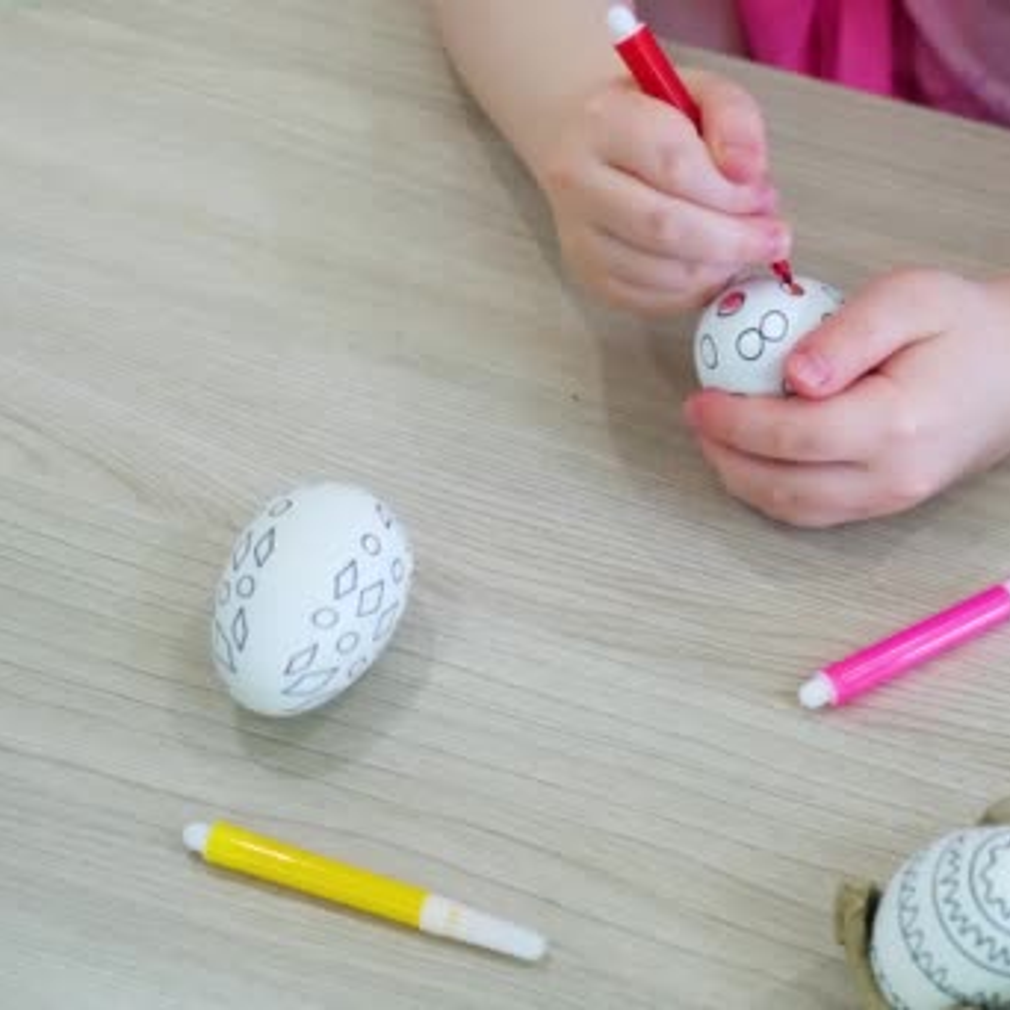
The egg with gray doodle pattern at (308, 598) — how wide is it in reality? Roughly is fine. The egg with gray doodle pattern at (308, 598): about 4 cm.
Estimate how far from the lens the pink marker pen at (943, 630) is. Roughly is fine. Around 58 cm.
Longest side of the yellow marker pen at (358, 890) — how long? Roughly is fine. Somewhere around 8 cm.
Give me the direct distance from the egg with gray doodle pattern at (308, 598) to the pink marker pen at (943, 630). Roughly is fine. Looks like 15 cm.
